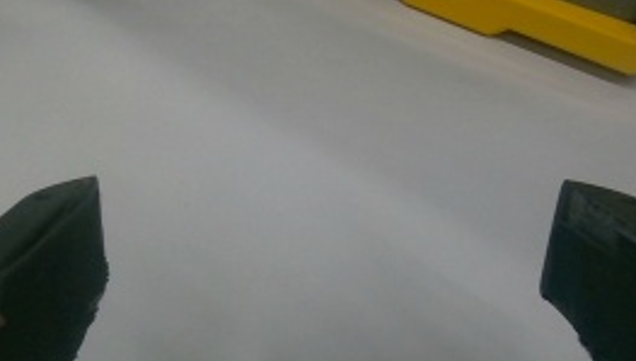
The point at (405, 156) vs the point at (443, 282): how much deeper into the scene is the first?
3.7 cm
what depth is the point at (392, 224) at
19.4 cm
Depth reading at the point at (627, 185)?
22.0 cm
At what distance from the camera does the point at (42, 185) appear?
18.6 cm
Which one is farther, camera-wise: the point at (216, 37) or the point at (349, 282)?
the point at (216, 37)
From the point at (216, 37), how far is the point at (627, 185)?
19.2 cm
